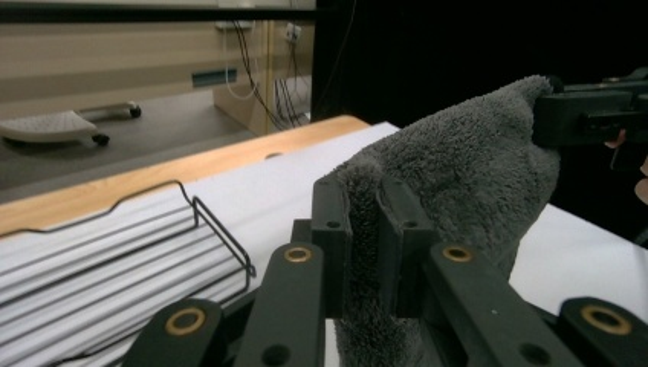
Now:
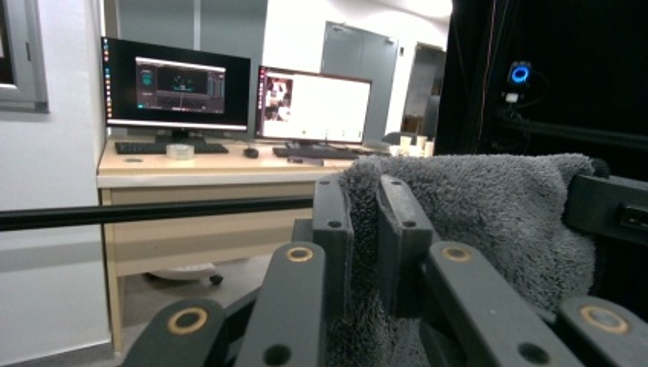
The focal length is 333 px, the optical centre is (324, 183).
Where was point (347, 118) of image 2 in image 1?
out of view
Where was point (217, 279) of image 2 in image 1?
[102, 139]
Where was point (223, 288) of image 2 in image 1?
[112, 147]
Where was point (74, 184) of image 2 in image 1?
out of view
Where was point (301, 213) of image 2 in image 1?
[178, 48]
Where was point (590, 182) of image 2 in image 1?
moved
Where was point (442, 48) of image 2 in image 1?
out of view
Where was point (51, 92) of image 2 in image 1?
out of view
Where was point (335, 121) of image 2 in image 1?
out of view
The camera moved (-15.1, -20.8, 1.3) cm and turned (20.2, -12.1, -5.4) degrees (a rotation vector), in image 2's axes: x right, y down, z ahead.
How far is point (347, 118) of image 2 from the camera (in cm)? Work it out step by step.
Same point in image 1: out of view, so can't triangulate
Estimated depth ≈ 184.4 cm
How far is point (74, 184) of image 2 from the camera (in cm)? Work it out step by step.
Same point in image 1: out of view, so can't triangulate
Estimated depth ≈ 103.2 cm
